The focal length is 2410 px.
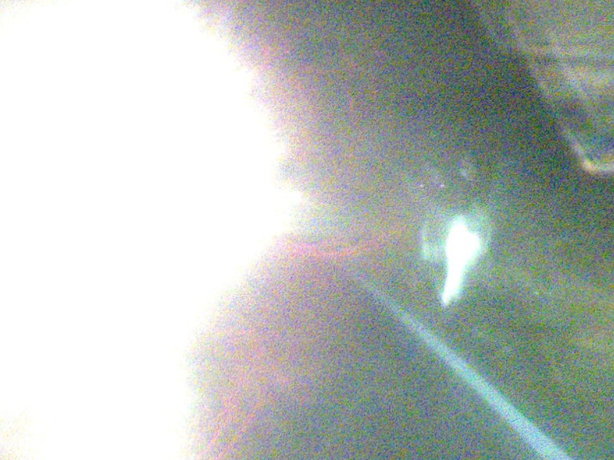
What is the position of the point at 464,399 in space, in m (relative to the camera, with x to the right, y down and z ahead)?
(1.00, 1.07, 15.30)

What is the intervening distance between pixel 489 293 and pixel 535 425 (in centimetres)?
1208

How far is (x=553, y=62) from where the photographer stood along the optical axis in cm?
4370

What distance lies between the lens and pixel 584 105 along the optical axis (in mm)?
35696

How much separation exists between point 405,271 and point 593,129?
325 cm

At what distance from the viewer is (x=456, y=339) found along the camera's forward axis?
69.4 ft

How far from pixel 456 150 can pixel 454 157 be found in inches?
18.6

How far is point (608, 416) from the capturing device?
14699 mm

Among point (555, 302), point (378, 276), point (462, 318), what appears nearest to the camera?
point (462, 318)

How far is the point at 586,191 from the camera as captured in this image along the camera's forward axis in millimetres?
33352

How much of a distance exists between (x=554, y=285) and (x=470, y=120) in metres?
36.9

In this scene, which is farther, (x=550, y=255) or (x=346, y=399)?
(x=550, y=255)

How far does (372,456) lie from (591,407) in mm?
2570

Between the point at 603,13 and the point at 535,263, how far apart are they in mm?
12868

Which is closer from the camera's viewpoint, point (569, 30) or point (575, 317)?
point (575, 317)

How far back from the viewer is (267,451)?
1276 centimetres

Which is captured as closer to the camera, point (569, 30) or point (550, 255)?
point (550, 255)

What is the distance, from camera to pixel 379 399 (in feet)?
51.9

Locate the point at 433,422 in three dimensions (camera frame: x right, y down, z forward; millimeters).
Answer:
(756, 1147, 14459)

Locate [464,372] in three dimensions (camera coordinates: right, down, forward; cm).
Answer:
(116, 104, 1784)

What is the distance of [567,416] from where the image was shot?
14705 mm

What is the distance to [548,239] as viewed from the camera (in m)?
30.4

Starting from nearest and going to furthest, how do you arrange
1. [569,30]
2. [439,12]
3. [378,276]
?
[378,276]
[569,30]
[439,12]
